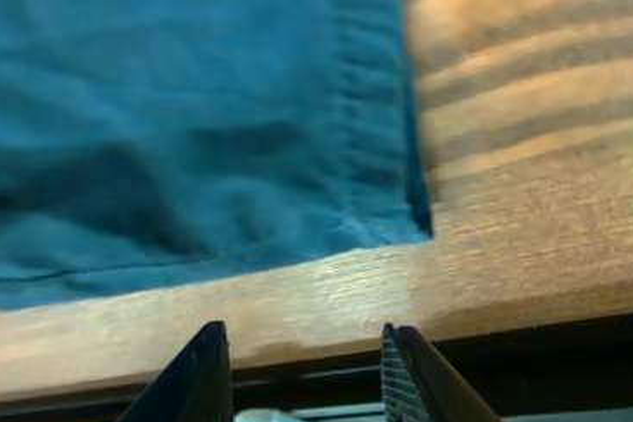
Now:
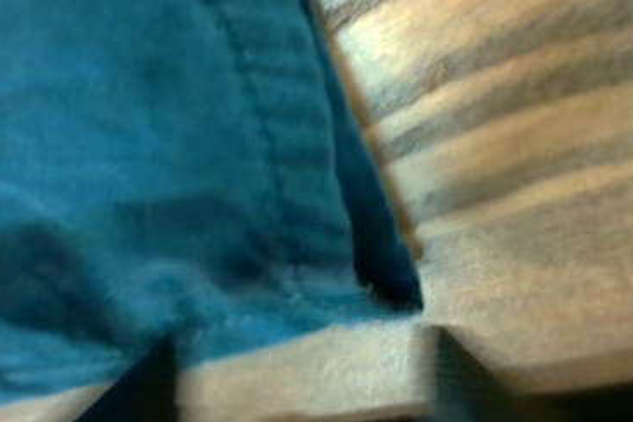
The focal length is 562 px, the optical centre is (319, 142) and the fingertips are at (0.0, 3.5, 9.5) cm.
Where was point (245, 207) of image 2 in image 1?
[315, 135]
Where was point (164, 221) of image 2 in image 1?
[238, 145]
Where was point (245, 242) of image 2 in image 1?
[309, 164]
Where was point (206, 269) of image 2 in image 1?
[271, 186]
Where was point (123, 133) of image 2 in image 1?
[223, 69]
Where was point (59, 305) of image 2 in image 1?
[129, 216]
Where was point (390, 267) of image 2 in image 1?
[419, 197]
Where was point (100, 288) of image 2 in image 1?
[168, 202]
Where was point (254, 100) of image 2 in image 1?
[343, 47]
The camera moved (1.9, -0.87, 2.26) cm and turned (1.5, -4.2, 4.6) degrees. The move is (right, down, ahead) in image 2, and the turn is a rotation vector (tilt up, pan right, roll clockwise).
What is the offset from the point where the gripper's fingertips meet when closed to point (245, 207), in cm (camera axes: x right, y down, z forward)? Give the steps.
Same point in image 1: (315, 135)
Lens distortion: small
Corrected for the turn = (315, 135) rotated by (-1.5, 4.2, -4.6) degrees = (356, 148)
Shift in x = 356 - 245 = 111 px
Pixels from centre = 356 - 319 = 37 px
Depth = (focal length * move right - pixels from centre * move ahead) / shift = (562 * 1.9 - 37 * 2.26) / 111 = (1067.8 - 83.62) / 111 = 984.18 / 111 = 8.9 cm
Right of the camera = (x - centre x) * depth / focal length = (245 - 319) * 8.9 / 562 = -1.2 cm
Down from the camera = (y - centre y) * depth / focal length = (207 - 142) * 8.9 / 562 = 1.0 cm
From the fingertips = (right, down, depth) - fingertips = (-1.2, 1.0, 8.9) - (0.0, 3.5, 9.5) = (-1.2, -2.5, -0.6) cm
Between the fingers? no
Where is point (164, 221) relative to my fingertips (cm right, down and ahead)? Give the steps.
Same point in image 1: (238, 145)
Lens distortion: small
Corrected for the turn = (238, 145) rotated by (-1.5, 4.2, -4.6) degrees = (281, 164)
Shift in x = 281 - 164 = 117 px
Pixels from centre = 281 - 319 = -38 px
Depth = (focal length * move right - pixels from centre * move ahead) / shift = (562 * 1.9 - (-38) * 2.26) / 117 = (1067.8 - (-85.88)) / 117 = 1153.68 / 117 = 9.9 cm
Right of the camera = (x - centre x) * depth / focal length = (164 - 319) * 9.9 / 562 = -2.7 cm
Down from the camera = (y - centre y) * depth / focal length = (221 - 142) * 9.9 / 562 = 1.4 cm
From the fingertips = (right, down, depth) - fingertips = (-2.7, 1.4, 9.9) - (0.0, 3.5, 9.5) = (-2.7, -2.1, 0.4) cm
Between the fingers? maybe
